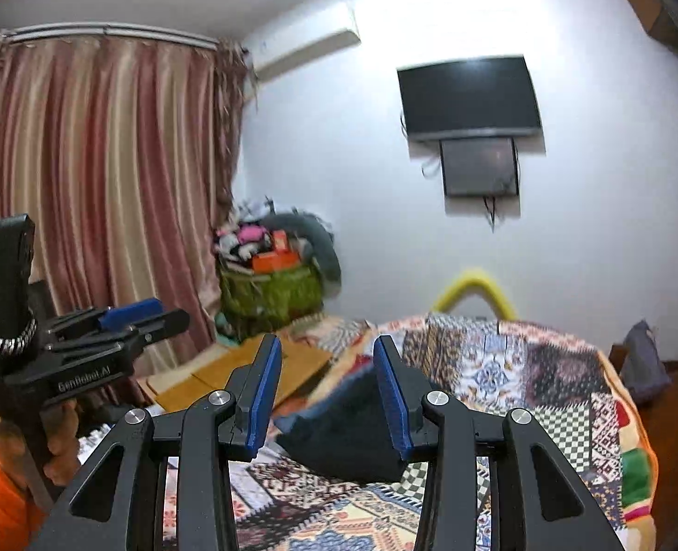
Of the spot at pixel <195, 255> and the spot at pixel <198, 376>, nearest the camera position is the spot at pixel <198, 376>.
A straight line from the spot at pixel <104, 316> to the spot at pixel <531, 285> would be 1.65 m long.
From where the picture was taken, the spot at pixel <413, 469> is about 0.38 m away.
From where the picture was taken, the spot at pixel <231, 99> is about 1.80 m away.
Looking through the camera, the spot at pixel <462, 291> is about 1.49 m away.
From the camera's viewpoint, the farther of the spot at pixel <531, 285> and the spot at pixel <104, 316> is the spot at pixel <531, 285>.
